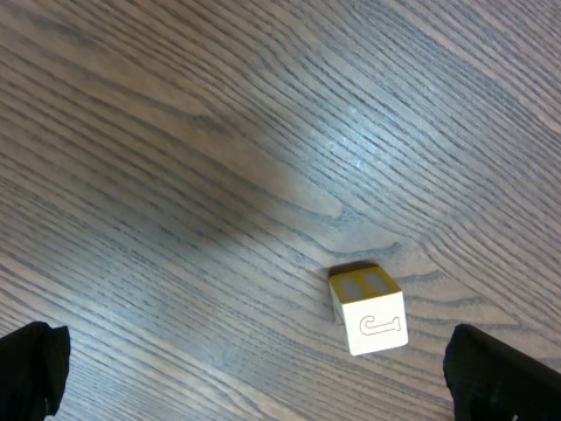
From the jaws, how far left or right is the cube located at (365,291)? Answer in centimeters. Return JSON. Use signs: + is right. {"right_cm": 6}
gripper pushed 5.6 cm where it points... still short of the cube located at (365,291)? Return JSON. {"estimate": true}
